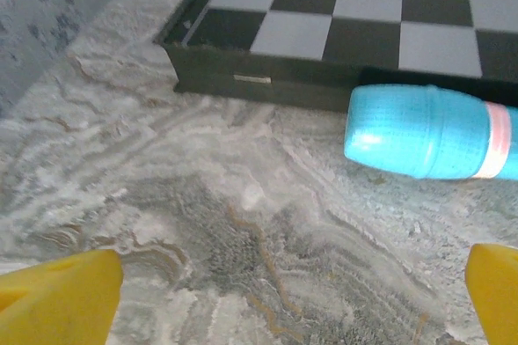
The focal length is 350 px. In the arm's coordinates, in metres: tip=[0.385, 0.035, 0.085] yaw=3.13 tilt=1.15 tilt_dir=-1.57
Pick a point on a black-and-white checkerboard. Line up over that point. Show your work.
Black-and-white checkerboard: at (444, 3)
Where the gripper would land: (296, 323)
Error right in the image ≈ 0.093 m
Error up in the image ≈ 0.162 m
Image right, in the arm's axes = (cos(yaw), sin(yaw)) = (cos(3.13), sin(3.13)) = (-1.000, 0.012)
Image up, in the arm's axes = (-sin(yaw), cos(yaw)) = (-0.012, -1.000)
Move = error right × image right + error up × image up = 0.093 × (-1.000, 0.012) + 0.162 × (-0.012, -1.000) = (-0.095, -0.161) m
Goal = tip + move = (0.385, 0.035) + (-0.095, -0.161) = (0.290, -0.126) m
Distance to move = √((-0.095)² + (-0.161)²) = 0.187 m
Lined up before moving (within 0.02 m)? 0.187 ≥ 0.02, so no
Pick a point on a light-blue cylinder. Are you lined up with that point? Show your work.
Light-blue cylinder: at (419, 132)
Where the gripper would land: (296, 323)
Error right in the image ≈ 0.056 m
Error up in the image ≈ 0.067 m
Image right, in the arm's axes = (cos(yaw), sin(yaw)) = (cos(3.13), sin(3.13)) = (-1.000, 0.012)
Image up, in the arm's axes = (-sin(yaw), cos(yaw)) = (-0.012, -1.000)
Move = error right × image right + error up × image up = 0.056 × (-1.000, 0.012) + 0.067 × (-0.012, -1.000) = (-0.057, -0.066) m
Goal = tip + move = (0.385, 0.035) + (-0.057, -0.066) = (0.328, -0.031) m
Distance to move = √((-0.057)² + (-0.066)²) = 0.087 m
Lined up (within 0.02 m)? 0.087 ≥ 0.02, so no
